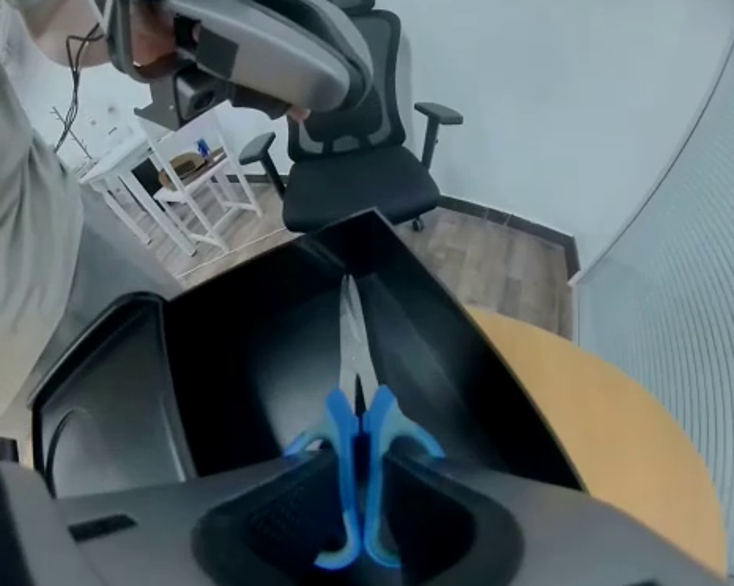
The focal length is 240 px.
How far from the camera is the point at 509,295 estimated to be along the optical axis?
97.8 cm

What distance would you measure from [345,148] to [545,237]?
42.59 inches

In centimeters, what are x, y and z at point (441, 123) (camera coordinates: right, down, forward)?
(20.1, -46.2, 58.0)

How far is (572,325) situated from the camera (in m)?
0.882

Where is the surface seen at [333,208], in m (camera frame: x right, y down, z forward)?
(-0.096, -0.245, 0.679)

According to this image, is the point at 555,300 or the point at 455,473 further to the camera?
the point at 555,300

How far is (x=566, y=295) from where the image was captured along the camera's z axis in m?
0.962

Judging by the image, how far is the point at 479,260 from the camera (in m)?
1.088

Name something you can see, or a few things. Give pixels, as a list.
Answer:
- black container (226,358)

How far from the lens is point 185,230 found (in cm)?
129.2

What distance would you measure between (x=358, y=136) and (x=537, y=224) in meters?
0.962

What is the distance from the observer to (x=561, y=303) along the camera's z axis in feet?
3.085

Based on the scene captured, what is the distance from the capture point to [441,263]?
1.088m

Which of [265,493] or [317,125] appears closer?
[265,493]

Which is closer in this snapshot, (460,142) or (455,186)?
(460,142)

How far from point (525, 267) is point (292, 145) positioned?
1.157 meters

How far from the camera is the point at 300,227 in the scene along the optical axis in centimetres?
68.6

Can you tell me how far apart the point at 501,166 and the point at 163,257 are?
2113mm
